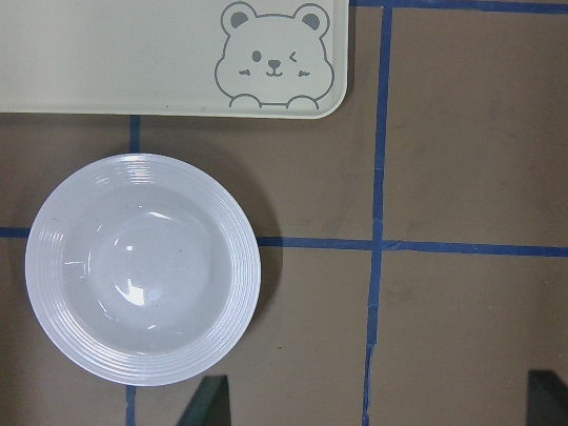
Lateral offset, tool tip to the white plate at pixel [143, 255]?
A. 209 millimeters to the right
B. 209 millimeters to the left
B
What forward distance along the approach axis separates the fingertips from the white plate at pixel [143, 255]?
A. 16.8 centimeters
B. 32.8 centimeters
B
